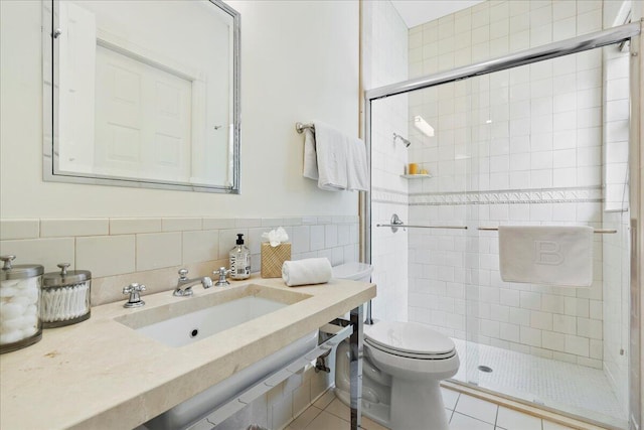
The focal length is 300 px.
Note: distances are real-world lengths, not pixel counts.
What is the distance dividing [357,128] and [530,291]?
1.64m

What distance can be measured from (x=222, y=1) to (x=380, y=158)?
1431mm

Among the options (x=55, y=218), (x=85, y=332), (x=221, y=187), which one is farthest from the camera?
(x=221, y=187)

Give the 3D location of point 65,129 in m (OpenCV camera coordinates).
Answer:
(-0.64, -0.21, 0.73)

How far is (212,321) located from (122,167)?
512 millimetres

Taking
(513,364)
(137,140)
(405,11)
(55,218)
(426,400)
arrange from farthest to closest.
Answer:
(405,11), (513,364), (426,400), (137,140), (55,218)

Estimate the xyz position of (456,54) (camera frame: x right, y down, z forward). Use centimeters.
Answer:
(118, -141, 260)

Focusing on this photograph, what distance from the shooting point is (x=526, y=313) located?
2.07 meters

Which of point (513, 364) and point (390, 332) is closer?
point (390, 332)

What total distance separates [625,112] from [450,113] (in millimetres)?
954

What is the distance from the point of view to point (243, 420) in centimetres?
106

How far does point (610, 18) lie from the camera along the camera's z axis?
1930mm

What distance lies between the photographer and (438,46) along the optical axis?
8.73ft

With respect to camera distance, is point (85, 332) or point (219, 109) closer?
point (85, 332)

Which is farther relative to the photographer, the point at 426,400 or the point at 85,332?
the point at 426,400

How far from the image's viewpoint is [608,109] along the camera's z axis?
1847 millimetres

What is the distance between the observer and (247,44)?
1191 millimetres

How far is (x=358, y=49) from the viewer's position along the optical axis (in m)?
2.02

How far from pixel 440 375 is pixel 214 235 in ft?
3.56

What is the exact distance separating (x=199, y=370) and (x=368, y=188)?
155cm

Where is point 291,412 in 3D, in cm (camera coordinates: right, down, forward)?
(-14, 88, 132)

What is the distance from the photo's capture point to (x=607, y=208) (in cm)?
179

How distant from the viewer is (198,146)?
103 centimetres
